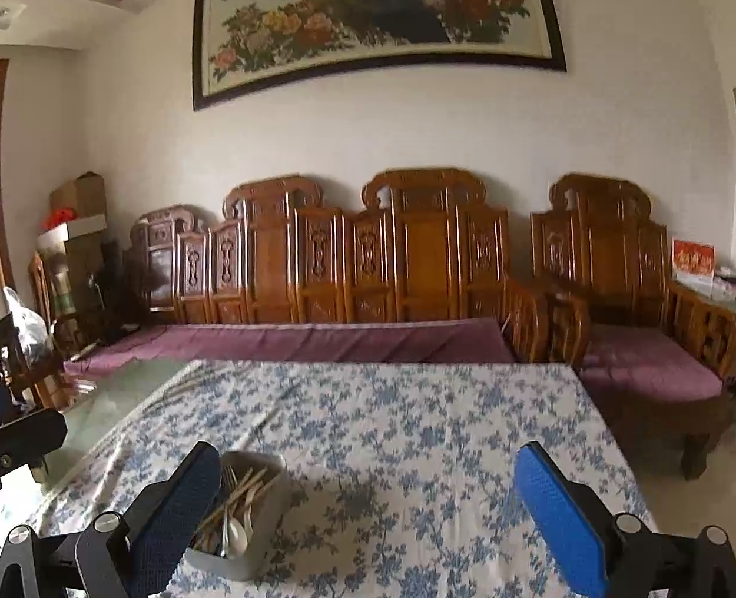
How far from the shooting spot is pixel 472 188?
1.406 meters

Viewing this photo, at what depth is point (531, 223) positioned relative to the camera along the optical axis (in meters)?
1.385

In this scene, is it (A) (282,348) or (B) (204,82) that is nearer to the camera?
(A) (282,348)

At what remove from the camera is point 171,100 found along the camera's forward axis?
1.578 metres

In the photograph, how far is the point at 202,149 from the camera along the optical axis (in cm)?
162.8

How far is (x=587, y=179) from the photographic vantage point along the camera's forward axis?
129.0 centimetres

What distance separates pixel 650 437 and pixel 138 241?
2517 mm

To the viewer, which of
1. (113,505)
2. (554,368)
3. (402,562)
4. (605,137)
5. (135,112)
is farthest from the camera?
(135,112)

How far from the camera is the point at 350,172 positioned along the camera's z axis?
1.538 m

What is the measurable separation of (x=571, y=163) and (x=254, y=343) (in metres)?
1.538

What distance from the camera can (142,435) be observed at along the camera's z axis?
2.084 feet

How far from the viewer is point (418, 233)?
1.477 meters

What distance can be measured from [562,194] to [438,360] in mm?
909

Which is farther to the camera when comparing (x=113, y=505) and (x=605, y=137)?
(x=605, y=137)

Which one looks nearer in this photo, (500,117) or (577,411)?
(577,411)

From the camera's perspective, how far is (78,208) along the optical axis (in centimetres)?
160.4

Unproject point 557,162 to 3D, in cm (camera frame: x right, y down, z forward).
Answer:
(80.7, -61.2, 133.5)

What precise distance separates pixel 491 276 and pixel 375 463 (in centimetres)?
106.6

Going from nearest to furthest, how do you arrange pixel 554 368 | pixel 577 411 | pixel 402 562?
1. pixel 402 562
2. pixel 577 411
3. pixel 554 368

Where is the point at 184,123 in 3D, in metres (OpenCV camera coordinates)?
(-0.969, -0.972, 1.605)

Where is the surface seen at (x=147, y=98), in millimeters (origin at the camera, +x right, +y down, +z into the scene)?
(-1260, -1221, 1591)

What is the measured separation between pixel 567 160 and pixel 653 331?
81.4 centimetres

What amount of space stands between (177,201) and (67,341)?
959 mm
